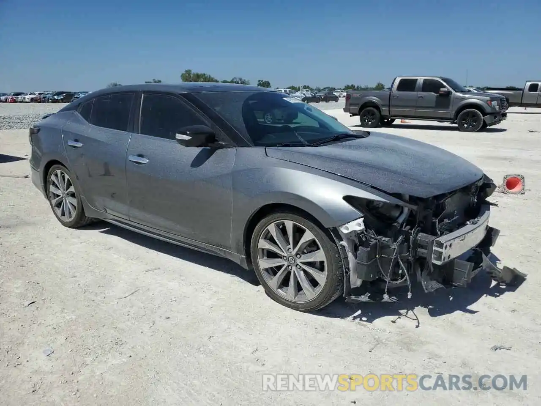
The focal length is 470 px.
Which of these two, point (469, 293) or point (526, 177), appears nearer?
point (469, 293)

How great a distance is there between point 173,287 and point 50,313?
953 millimetres

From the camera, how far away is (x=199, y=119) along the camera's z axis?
13.2 feet

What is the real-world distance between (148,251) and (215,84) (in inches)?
72.5

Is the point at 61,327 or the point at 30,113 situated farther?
the point at 30,113

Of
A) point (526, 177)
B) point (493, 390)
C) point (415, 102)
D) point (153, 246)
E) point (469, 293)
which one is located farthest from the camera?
point (415, 102)

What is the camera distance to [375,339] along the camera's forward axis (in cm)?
317

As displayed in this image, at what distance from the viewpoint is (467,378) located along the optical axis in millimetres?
2754

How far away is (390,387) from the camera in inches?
106

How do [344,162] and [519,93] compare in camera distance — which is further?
[519,93]

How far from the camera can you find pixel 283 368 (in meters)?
2.86

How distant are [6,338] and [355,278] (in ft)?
8.01

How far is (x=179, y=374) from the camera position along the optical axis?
9.22ft

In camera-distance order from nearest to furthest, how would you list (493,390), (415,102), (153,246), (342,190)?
(493,390) < (342,190) < (153,246) < (415,102)

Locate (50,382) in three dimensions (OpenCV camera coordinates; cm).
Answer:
(-130, 106, 275)

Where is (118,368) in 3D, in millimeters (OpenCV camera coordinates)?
(-933, 1022, 2867)

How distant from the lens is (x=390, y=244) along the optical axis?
3105mm

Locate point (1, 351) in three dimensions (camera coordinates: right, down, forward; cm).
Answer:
(-178, 98, 307)

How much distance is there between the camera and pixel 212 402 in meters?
2.58

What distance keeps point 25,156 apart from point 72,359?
374 inches

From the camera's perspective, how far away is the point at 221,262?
14.8ft

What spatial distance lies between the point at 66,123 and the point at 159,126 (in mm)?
1637

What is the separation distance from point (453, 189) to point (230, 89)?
2.26 meters
